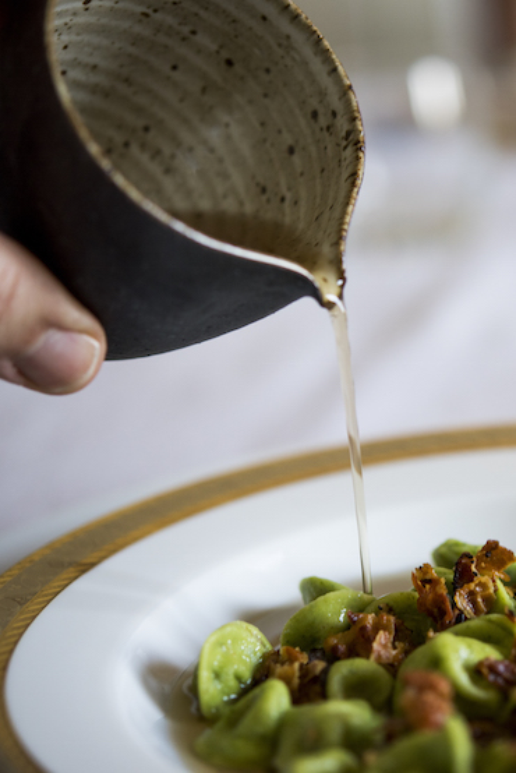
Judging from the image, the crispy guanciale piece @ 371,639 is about 20 mm long.
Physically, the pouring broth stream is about 74 mm in length.
